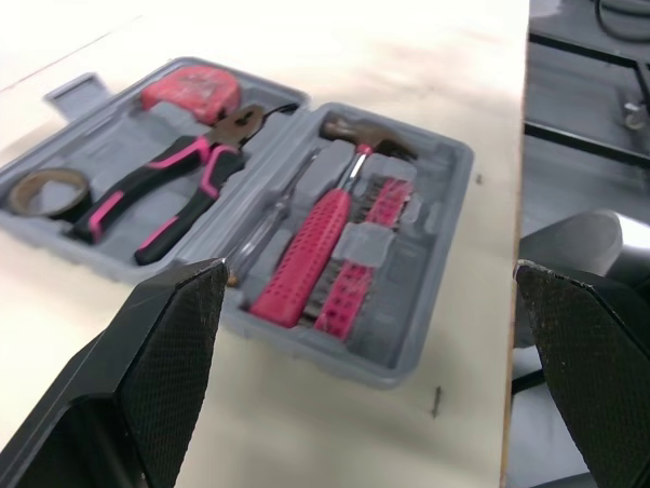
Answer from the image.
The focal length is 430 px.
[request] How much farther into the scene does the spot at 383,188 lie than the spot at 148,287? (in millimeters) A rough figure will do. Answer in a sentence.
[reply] The depth of the spot at 383,188 minus the depth of the spot at 148,287 comes out to 193 mm.
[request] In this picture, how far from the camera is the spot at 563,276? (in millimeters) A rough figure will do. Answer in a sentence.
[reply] The spot at 563,276 sits 84 mm from the camera.
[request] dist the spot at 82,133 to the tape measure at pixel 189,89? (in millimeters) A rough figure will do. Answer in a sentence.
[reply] The real-world distance between the spot at 82,133 and the tape measure at pixel 189,89 is approximately 81 mm.
